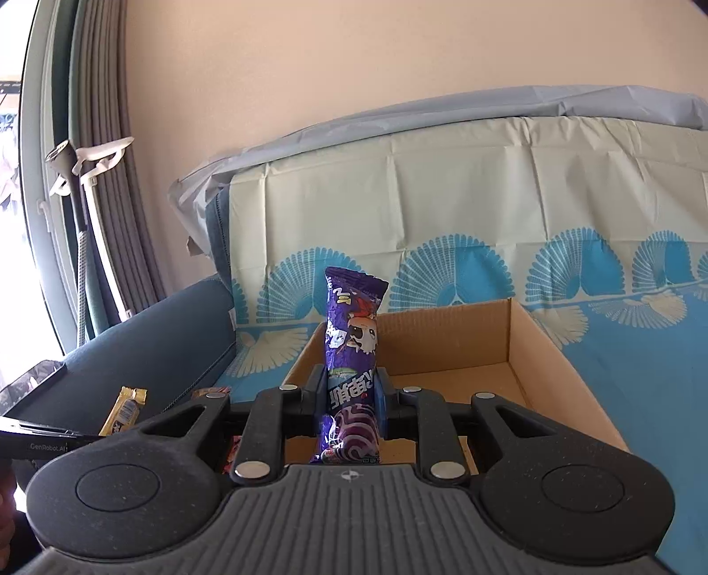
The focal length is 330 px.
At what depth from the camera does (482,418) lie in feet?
0.257

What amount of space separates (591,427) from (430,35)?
37.62 inches

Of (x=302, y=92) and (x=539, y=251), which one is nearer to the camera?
(x=539, y=251)

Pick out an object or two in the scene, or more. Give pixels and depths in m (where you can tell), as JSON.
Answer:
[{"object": "open cardboard box", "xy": [567, 369], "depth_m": 0.249}, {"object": "window", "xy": [53, 199]}, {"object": "gold bar", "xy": [126, 407], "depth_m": 0.258}, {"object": "purple snack packet", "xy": [352, 336], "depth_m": 0.142}]

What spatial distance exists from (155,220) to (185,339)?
2.249ft

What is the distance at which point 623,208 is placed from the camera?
55.9cm

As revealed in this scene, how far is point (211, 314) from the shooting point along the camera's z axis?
2.160 feet

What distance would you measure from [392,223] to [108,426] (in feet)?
2.014

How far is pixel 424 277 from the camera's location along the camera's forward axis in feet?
2.205

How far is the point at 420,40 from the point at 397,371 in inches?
33.40

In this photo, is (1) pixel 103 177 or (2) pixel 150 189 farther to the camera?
(2) pixel 150 189

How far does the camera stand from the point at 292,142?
723mm

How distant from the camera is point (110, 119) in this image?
79.7cm

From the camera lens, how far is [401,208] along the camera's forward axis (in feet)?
2.216

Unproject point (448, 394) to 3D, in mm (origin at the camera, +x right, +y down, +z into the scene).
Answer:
(130, 131, 415)

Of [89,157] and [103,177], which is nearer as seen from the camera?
[89,157]

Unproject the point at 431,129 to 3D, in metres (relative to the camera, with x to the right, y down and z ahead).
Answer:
(0.178, -0.371, 0.652)

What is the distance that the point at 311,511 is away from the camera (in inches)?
1.82
